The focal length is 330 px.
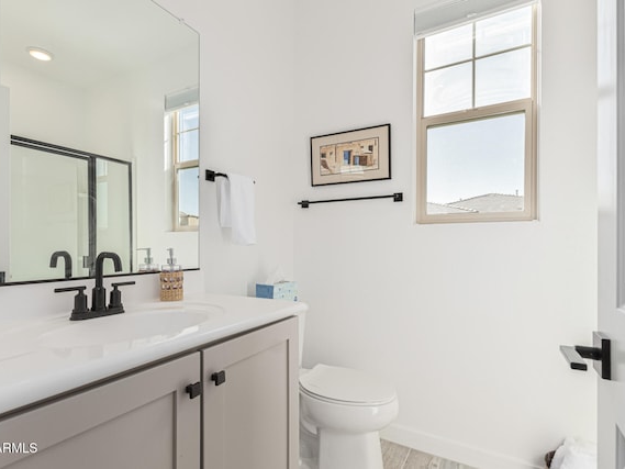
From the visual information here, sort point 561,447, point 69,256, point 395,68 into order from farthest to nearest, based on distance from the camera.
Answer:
point 395,68, point 561,447, point 69,256

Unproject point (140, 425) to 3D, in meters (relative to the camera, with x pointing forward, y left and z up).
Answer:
(0.65, 0.34, -0.38)

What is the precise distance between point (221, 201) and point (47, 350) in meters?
1.01

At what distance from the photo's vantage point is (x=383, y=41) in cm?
192

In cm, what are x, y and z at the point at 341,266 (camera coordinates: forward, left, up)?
(202, -18, -20)

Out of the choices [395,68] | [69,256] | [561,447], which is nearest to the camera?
[69,256]

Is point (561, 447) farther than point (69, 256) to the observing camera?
Yes

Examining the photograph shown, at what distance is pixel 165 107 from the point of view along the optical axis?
4.61 ft

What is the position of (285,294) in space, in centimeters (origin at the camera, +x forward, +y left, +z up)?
(185, 16, -34)

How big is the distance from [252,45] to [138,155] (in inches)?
40.0

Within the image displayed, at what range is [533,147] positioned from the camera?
1602 mm

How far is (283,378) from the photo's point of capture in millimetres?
1096

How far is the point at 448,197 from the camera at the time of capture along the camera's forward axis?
1.81 m

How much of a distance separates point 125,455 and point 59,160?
0.91 m

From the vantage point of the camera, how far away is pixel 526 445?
5.10 ft

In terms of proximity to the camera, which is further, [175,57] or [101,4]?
[175,57]

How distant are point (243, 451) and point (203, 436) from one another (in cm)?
20

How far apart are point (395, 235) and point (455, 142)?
60 cm

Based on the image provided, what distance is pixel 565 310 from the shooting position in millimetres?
1496

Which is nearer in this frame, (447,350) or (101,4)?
(101,4)

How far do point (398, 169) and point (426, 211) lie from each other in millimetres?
285

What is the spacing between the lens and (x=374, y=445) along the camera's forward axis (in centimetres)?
140

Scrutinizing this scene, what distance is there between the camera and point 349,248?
1995mm
